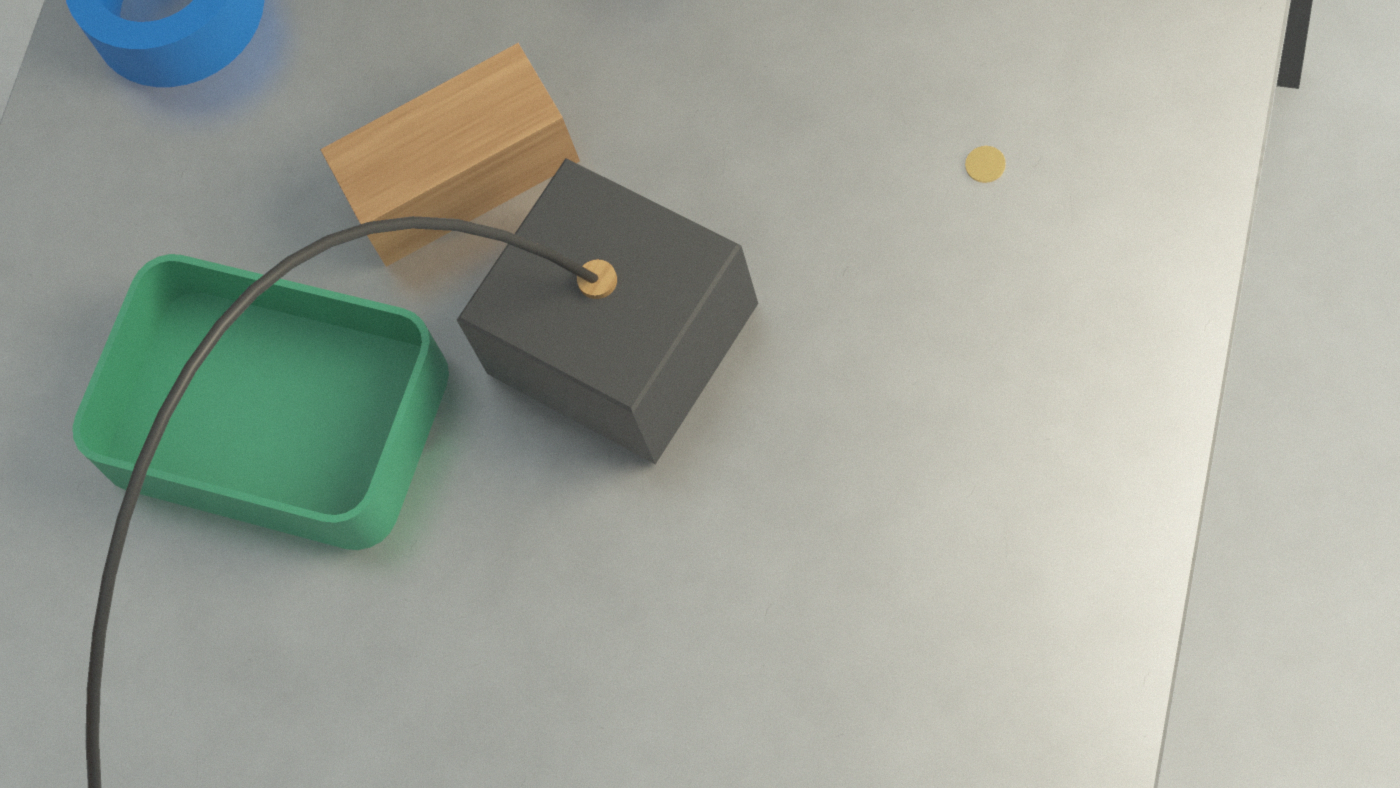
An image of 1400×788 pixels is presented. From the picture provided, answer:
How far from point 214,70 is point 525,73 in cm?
22.3

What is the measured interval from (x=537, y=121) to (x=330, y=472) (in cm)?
23.7

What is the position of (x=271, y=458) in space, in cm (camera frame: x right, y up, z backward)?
(-25.0, -3.8, -148.0)

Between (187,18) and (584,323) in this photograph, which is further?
(187,18)

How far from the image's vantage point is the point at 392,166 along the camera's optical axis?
1.48 meters

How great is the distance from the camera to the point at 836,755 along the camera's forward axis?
1368 mm

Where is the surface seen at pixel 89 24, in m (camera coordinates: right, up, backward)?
(-0.376, 0.227, -1.559)

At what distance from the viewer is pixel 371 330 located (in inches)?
58.86

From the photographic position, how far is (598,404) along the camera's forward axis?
1.40 meters

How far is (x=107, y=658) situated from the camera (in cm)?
145.0

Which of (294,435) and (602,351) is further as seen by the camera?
(294,435)

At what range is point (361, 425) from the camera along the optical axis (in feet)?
4.86

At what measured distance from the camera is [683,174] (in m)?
1.52

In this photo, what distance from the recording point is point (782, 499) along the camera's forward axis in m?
1.43

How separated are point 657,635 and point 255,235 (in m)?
0.36

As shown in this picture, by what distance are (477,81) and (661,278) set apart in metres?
0.19

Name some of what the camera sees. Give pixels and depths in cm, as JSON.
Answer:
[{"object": "tray", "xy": [266, 401], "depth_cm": 149.4}, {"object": "block", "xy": [452, 151], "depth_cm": 147.9}]

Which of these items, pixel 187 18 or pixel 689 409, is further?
pixel 187 18
